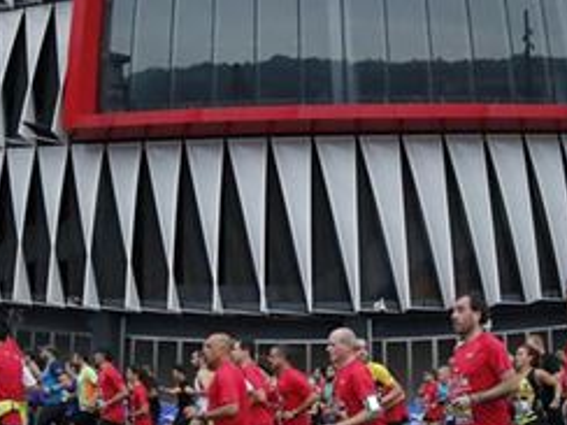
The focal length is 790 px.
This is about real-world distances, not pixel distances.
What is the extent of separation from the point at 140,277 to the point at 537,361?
13620mm

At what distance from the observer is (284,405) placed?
10.1 m

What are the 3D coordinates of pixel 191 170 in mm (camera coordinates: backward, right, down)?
(-21964, -2547, -1175)

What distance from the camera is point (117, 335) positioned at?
22.7 metres

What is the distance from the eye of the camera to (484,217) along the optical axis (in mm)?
21627

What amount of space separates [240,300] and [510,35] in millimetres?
10566

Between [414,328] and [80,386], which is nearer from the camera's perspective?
[80,386]

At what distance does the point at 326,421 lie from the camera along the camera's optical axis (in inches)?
592

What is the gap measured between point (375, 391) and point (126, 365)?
16.1 m

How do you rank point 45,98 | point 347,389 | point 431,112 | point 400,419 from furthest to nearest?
1. point 45,98
2. point 431,112
3. point 400,419
4. point 347,389

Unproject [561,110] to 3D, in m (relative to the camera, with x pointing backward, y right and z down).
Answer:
(-21.03, 7.51, -2.77)

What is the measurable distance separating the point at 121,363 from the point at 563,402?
47.7 ft

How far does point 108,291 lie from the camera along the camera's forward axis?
22.7 meters

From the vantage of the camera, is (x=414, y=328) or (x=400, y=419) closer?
(x=400, y=419)

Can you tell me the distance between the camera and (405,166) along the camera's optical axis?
853 inches

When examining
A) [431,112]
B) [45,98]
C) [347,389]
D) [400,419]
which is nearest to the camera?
[347,389]

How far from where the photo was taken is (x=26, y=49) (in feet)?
81.1

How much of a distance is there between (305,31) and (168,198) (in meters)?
5.98

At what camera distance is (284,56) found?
21.2m

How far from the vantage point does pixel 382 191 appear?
21.3m

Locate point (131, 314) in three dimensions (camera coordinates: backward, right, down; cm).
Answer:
(-2265, -431, 289)

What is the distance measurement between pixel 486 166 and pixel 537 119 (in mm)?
1898

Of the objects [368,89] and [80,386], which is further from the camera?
[368,89]
